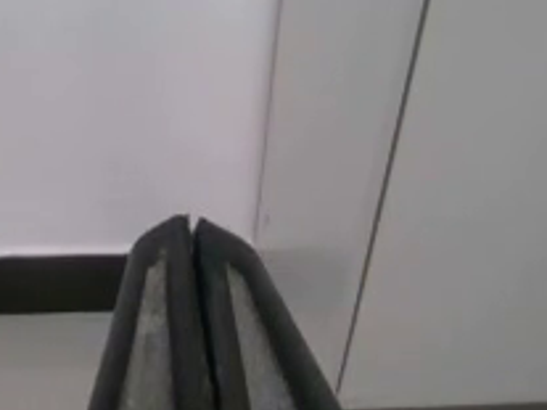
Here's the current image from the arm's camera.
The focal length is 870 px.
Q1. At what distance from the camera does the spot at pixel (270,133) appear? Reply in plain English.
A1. The spot at pixel (270,133) has a depth from the camera of 80.9 cm.

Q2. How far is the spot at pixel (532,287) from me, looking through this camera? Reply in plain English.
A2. Measured from the camera, the spot at pixel (532,287) is 63.8 cm away.

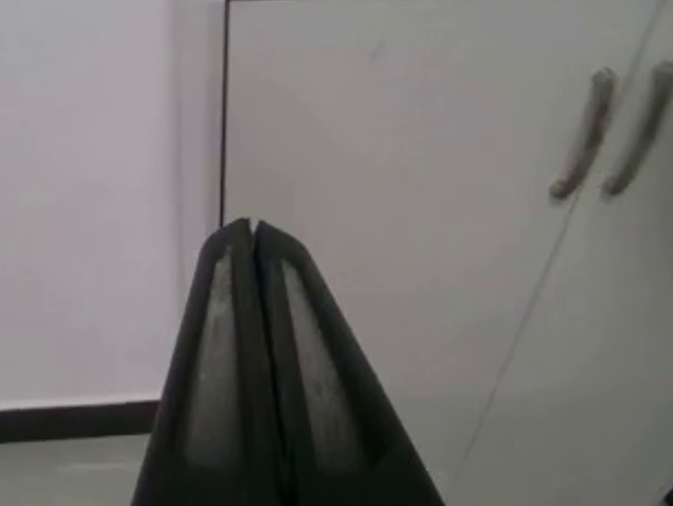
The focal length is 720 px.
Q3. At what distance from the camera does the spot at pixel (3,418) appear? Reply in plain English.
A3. The spot at pixel (3,418) has a depth from the camera of 96.2 cm.

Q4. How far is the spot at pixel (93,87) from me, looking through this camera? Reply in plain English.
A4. Measured from the camera, the spot at pixel (93,87) is 70.5 cm away.

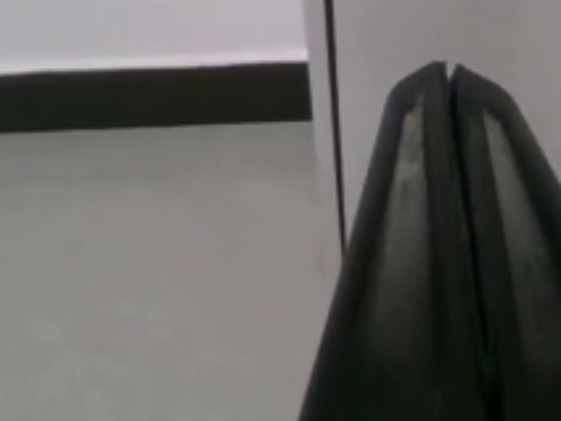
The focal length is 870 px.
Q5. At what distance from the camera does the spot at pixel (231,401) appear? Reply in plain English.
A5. The spot at pixel (231,401) has a depth from the camera of 69.2 cm.

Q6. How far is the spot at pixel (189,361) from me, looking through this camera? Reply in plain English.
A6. Measured from the camera, the spot at pixel (189,361) is 71.2 cm away.

